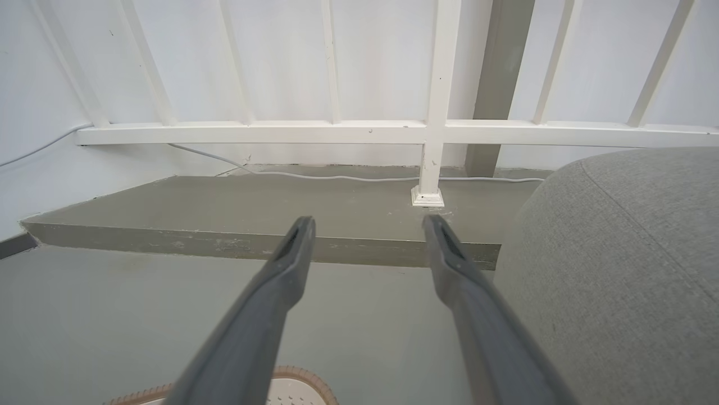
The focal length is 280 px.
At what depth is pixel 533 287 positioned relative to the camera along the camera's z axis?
0.907 feet

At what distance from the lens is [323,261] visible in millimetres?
600

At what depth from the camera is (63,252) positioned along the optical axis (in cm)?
67.3

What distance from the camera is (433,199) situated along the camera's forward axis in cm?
63.9

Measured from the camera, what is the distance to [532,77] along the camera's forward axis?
2.193 ft

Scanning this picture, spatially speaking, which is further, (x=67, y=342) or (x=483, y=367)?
(x=67, y=342)

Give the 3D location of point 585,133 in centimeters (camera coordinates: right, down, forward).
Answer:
(44.1, -13.3, 52.1)

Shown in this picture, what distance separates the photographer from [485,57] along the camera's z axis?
669 millimetres

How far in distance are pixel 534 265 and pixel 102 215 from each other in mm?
910

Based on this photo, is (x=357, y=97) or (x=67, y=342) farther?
(x=357, y=97)

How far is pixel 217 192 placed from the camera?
29.33 inches

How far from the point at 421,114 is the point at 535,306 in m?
0.630

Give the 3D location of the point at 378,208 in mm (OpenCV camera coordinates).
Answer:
(47, 17, 643)

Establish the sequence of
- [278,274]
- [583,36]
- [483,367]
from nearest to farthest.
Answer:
[483,367]
[278,274]
[583,36]

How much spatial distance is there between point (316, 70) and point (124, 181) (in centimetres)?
63.0

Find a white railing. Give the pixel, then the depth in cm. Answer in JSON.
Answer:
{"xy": [438, 101], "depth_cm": 52.7}

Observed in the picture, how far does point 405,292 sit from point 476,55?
2.031 feet

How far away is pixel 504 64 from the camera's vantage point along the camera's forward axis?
64.9 centimetres
